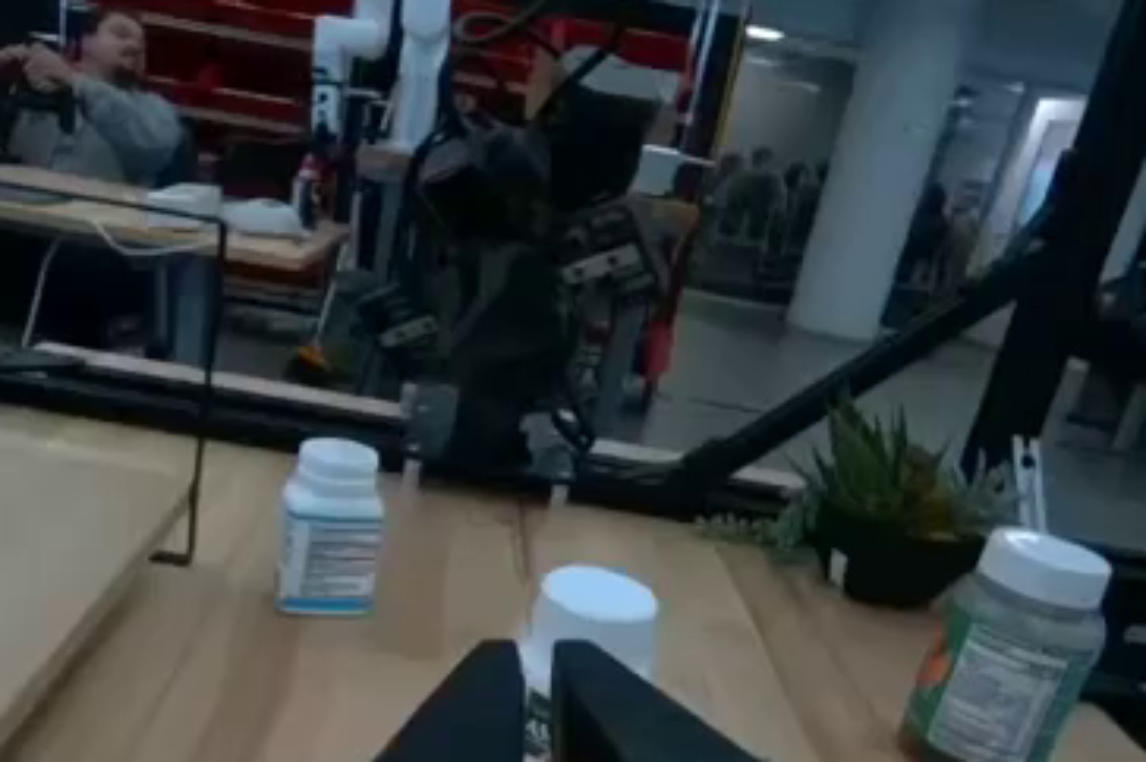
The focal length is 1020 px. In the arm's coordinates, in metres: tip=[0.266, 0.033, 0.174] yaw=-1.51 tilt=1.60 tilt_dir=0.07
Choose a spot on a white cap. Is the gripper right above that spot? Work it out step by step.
White cap: at (1040, 568)
Where the gripper would land: below the picture
Error right in the picture ≈ 0.253 m
Error up in the picture ≈ 0.312 m
Picture right, in the arm's axes = (cos(yaw), sin(yaw)) = (cos(-1.51), sin(-1.51)) = (0.061, -0.998)
Picture up, in the arm's axes = (-sin(yaw), cos(yaw)) = (0.998, 0.061)
Move = error right · picture right + error up · picture up = 0.253 · (0.061, -0.998) + 0.312 · (0.998, 0.061) = (0.327, -0.233) m
Target = tip + move = (0.266, 0.033) + (0.327, -0.233) = (0.593, -0.200) m
Distance to move = √(0.327² + (-0.233)²) = 0.402 m
Lined up (within 0.02 m)? 0.402 ≥ 0.02, so no
